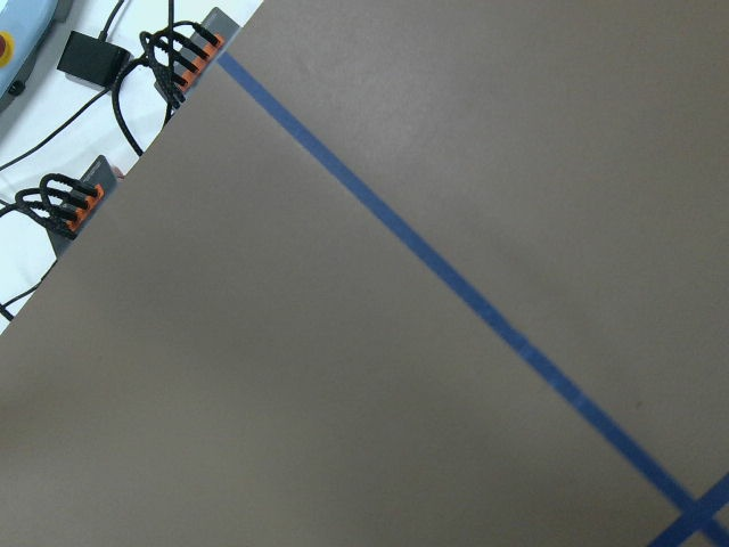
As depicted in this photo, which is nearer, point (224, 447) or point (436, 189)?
point (436, 189)

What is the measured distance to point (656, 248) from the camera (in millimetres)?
284

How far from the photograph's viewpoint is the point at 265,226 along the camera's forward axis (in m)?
0.350

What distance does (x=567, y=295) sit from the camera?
295mm

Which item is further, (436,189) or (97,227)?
(97,227)

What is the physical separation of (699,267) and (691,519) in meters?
0.130

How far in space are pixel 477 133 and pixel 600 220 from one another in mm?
87

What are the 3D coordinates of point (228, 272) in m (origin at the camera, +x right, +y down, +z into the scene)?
(-0.093, 0.001, 0.356)

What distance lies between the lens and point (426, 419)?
0.311 meters

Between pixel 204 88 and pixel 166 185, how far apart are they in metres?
0.073

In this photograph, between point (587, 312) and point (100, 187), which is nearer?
point (587, 312)

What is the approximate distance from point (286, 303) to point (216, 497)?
5.29 inches

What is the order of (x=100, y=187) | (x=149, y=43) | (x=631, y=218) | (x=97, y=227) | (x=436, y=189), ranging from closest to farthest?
(x=631, y=218)
(x=436, y=189)
(x=97, y=227)
(x=149, y=43)
(x=100, y=187)

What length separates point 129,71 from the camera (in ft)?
1.602

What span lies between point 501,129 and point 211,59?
0.893 feet

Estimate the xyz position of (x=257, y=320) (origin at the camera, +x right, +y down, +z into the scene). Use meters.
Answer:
(-0.071, 0.032, 0.346)

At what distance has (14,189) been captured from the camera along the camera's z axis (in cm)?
54.9

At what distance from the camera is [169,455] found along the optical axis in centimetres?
35.6

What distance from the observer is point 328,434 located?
1.069ft

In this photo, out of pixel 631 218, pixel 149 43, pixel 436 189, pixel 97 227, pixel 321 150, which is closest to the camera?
pixel 631 218

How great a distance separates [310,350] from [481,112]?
0.180 m

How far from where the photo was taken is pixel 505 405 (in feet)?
0.983

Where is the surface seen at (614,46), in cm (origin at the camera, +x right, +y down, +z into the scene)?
(14.1, -12.8, 29.9)
